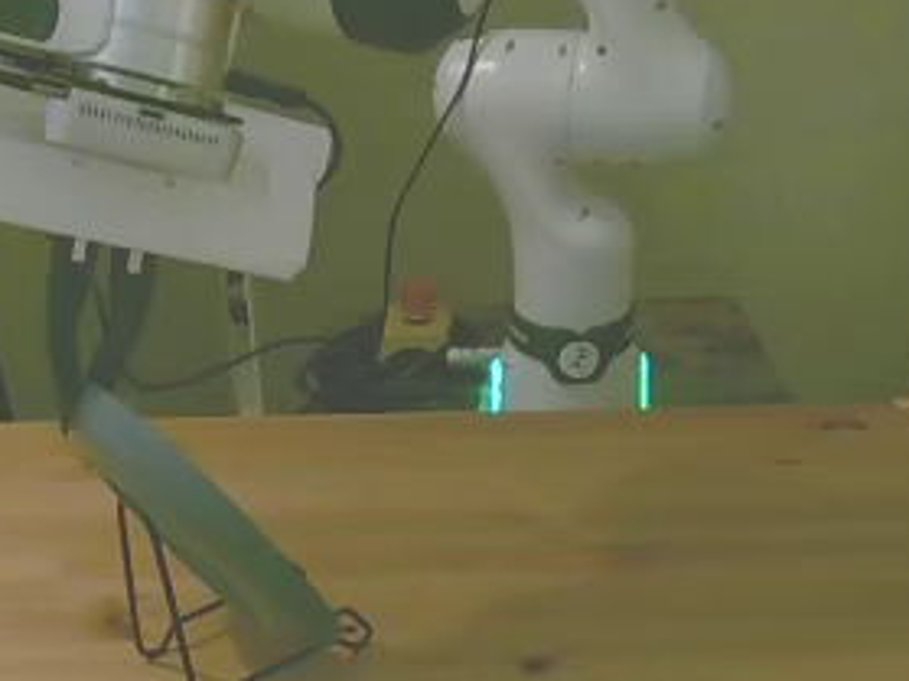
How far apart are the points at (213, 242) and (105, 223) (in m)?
0.053
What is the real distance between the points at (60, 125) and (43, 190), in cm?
3.1
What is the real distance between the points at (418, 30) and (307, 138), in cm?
7.6
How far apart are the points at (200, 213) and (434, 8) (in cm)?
15.2
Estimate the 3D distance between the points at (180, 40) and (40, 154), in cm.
8.4
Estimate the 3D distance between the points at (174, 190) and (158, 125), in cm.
3.1
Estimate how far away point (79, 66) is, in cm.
58.6
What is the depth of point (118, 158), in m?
0.601
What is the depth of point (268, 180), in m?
0.629
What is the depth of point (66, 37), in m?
0.562
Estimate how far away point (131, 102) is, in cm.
58.3
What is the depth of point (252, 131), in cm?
61.7
